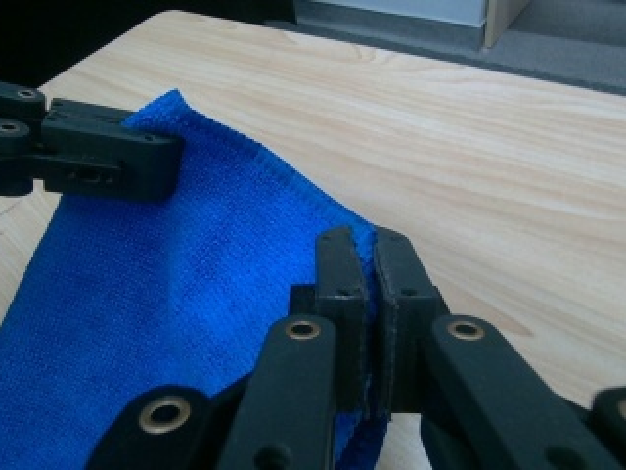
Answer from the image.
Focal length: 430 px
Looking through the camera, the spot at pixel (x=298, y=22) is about 65.7 inches away.
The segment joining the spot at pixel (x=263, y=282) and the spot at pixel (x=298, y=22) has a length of 69.5 inches.
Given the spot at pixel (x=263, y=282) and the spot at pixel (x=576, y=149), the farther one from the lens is the spot at pixel (x=576, y=149).
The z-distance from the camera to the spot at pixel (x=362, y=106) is 12.3 inches.
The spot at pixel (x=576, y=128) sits 10.2 inches from the camera.
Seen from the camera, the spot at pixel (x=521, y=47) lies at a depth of 51.5 inches.
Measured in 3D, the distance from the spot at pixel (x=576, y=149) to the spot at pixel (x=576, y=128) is 0.8 inches.
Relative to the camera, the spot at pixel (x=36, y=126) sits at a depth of 5.5 inches.
